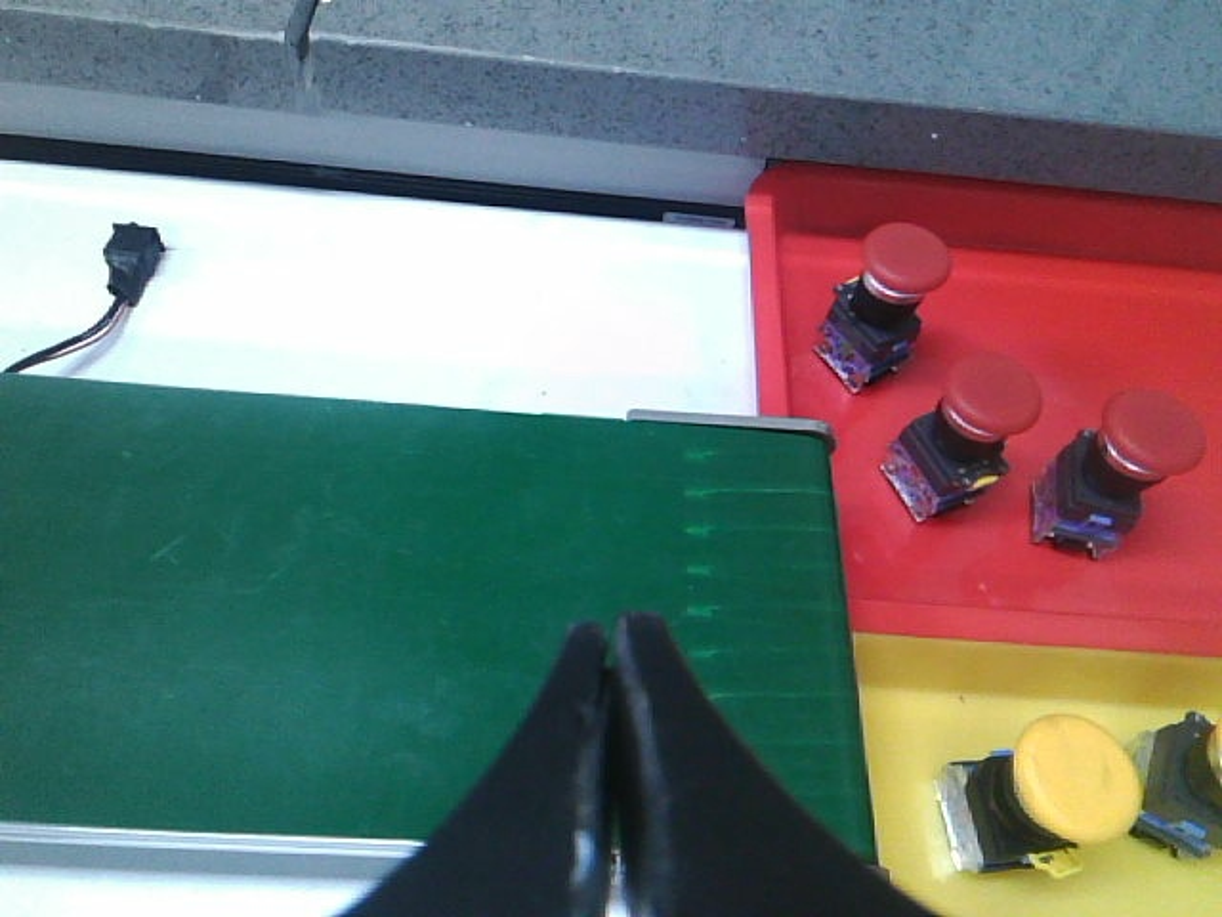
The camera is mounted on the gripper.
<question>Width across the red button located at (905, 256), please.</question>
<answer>That'd be about 1.4 inches.</answer>
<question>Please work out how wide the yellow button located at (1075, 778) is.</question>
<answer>I'd say 1.5 inches.</answer>
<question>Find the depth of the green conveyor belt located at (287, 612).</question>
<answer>11.8 inches or so.</answer>
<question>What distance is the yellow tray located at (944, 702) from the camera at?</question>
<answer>14.6 inches from the camera.</answer>
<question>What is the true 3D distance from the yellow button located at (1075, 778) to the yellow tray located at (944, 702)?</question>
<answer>Straight line: 3.5 inches.</answer>
